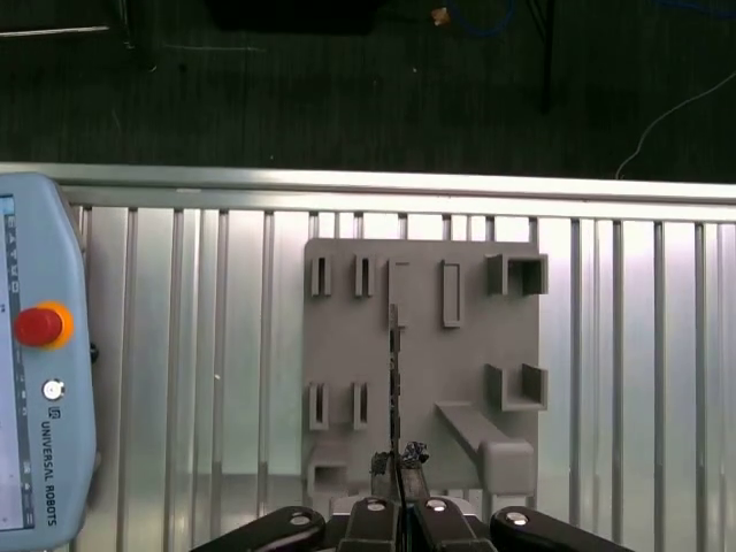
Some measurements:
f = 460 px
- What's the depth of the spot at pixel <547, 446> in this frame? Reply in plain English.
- That's 16.0 in.
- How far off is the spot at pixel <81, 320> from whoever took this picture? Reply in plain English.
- Around 13.9 in.
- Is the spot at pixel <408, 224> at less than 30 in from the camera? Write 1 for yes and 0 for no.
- 1
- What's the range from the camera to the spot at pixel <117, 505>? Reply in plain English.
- Roughly 15.3 in.
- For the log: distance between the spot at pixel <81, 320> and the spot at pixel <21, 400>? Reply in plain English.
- Close to 3.1 in.
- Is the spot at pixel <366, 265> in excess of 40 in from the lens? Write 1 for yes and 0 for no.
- 0
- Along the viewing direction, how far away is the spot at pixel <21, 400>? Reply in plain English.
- The spot at pixel <21, 400> sits about 13.8 in away.
